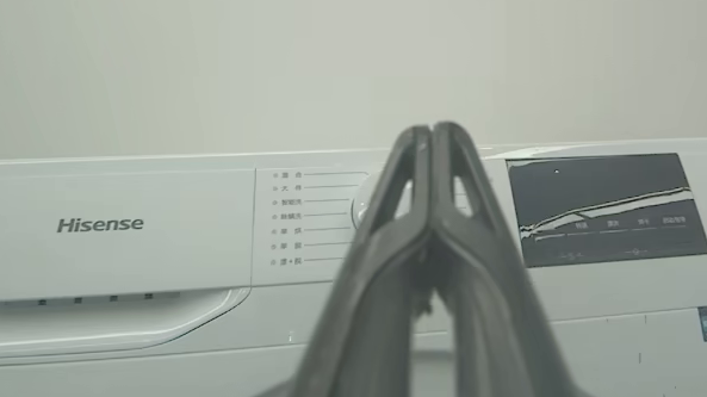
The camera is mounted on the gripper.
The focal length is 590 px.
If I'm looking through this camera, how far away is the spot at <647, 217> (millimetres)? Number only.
457
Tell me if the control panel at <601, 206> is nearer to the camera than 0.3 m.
no
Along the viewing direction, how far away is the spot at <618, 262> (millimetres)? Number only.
446
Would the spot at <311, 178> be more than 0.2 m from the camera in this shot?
yes
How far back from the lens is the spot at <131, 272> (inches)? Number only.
17.1
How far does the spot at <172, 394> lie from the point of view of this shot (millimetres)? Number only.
426
